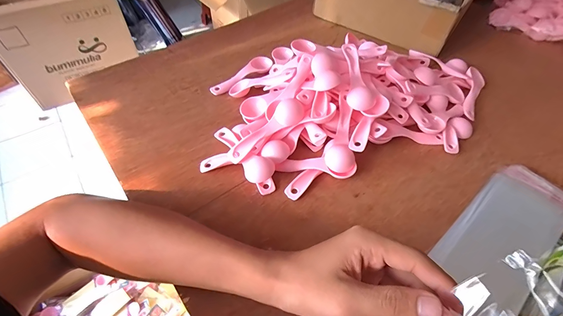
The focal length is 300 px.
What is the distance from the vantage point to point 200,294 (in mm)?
287

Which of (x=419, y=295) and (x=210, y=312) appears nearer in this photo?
(x=419, y=295)

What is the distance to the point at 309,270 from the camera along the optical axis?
21.6 cm

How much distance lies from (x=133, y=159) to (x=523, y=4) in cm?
78.8

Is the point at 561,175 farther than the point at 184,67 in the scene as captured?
No

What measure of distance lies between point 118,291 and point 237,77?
74.5 cm

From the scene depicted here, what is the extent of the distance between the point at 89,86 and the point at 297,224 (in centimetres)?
40.8

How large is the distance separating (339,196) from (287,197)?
0.201 ft

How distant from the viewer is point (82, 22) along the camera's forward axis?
1.768 meters

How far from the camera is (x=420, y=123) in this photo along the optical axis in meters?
0.399

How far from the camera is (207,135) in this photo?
1.339ft

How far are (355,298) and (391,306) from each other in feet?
0.072

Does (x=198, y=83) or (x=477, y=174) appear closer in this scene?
(x=477, y=174)

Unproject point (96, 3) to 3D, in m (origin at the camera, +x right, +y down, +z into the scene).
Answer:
(-1.040, -0.872, 1.679)

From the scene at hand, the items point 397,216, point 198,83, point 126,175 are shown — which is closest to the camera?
point 397,216

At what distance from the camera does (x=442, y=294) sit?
191 mm

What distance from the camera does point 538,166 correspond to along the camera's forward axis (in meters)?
0.389

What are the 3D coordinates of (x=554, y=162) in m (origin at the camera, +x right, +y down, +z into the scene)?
(0.359, 0.006, 0.392)

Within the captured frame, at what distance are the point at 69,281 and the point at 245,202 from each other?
81.9cm

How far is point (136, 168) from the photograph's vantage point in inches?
14.93

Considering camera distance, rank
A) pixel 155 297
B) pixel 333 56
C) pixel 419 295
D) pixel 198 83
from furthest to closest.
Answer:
1. pixel 155 297
2. pixel 198 83
3. pixel 333 56
4. pixel 419 295

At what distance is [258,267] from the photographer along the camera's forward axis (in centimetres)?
23.4

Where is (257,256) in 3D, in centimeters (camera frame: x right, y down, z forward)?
(-2.0, 8.0, 24.4)
